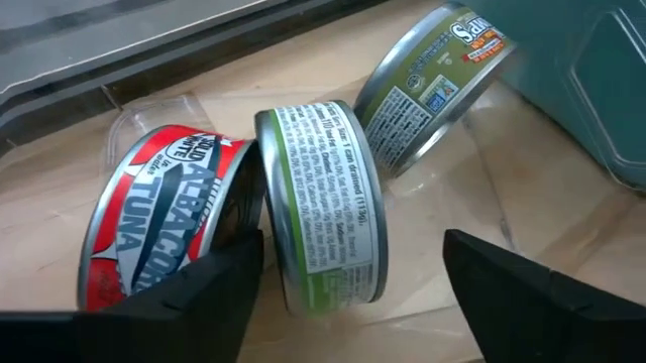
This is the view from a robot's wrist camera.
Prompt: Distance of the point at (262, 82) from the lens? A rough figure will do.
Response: 0.20 m

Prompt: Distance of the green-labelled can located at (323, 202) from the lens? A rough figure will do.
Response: 0.09 m

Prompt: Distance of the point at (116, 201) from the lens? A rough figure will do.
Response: 0.08 m

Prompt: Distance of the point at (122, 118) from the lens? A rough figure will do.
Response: 0.18 m

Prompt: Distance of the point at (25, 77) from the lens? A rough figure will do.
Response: 0.16 m

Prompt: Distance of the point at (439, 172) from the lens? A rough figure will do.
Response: 0.20 m

